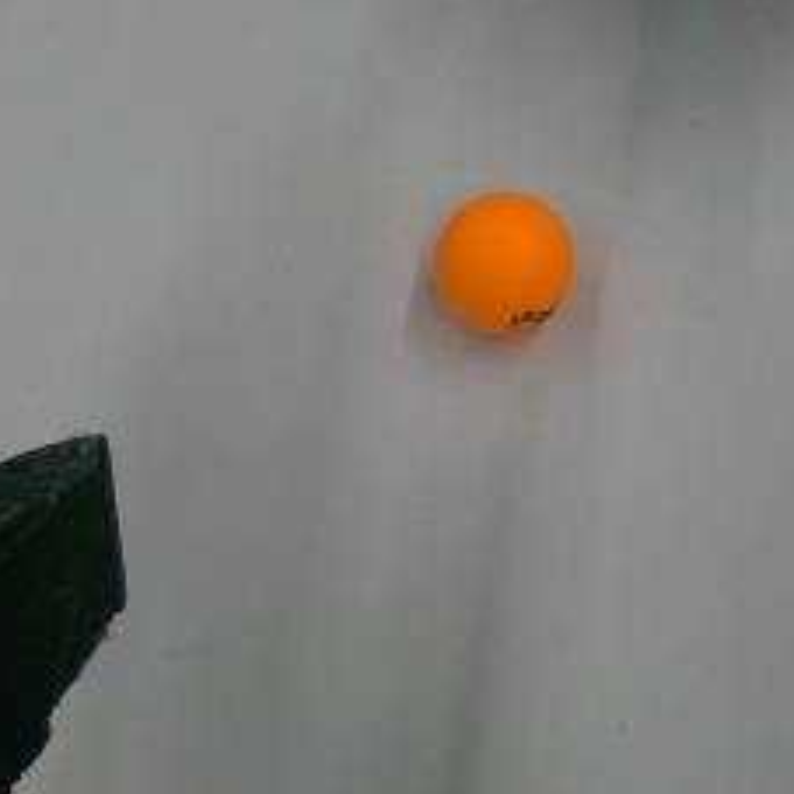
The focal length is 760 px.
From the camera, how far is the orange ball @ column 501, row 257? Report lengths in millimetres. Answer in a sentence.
The camera is separated from the orange ball @ column 501, row 257 by 203 millimetres.
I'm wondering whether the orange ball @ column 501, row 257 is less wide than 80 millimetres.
Yes
